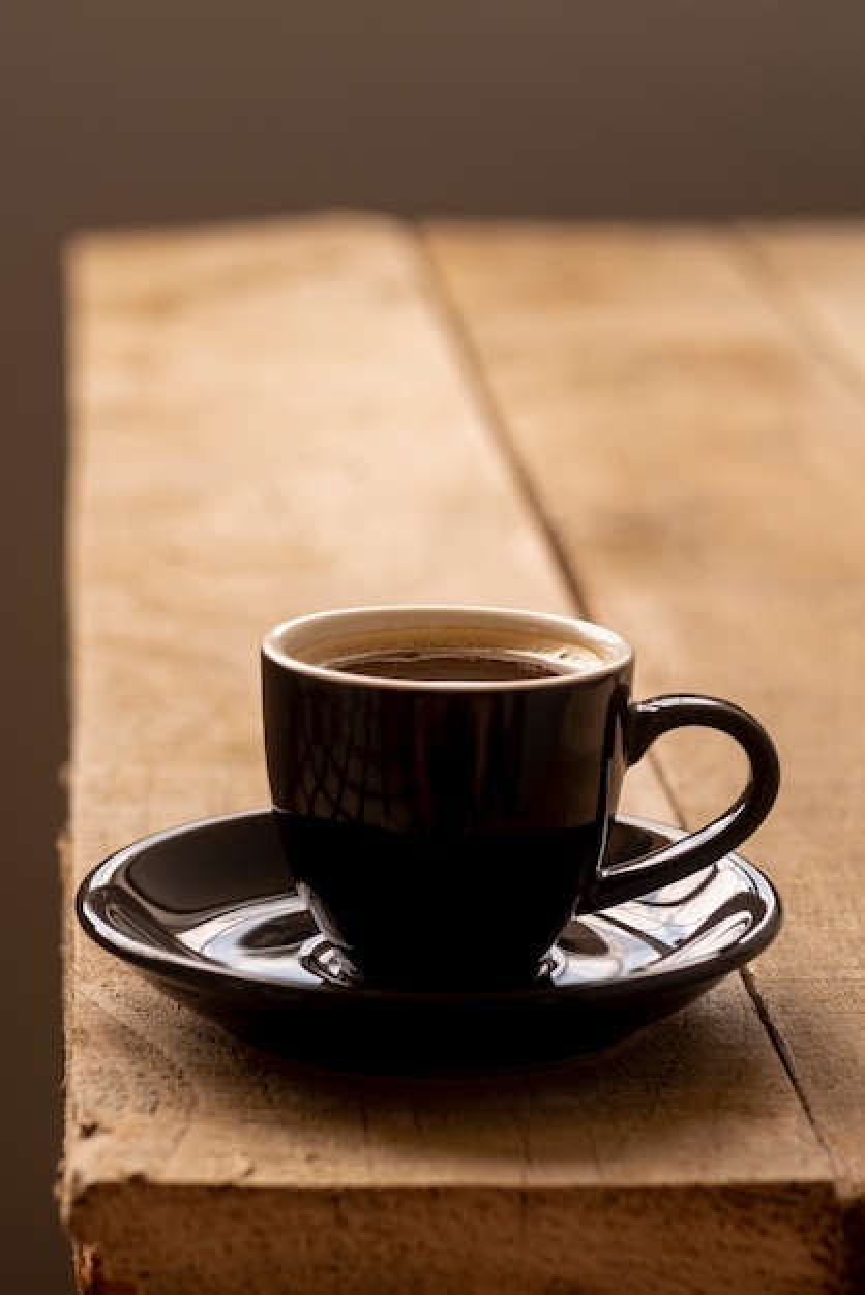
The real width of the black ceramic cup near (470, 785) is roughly 8.5 centimeters.
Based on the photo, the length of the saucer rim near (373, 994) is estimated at 11.4 centimeters.
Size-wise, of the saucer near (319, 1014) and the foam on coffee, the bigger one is the saucer.
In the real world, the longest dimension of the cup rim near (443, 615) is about 6.5 centimeters.
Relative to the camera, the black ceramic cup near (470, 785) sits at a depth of 53.6 centimeters.
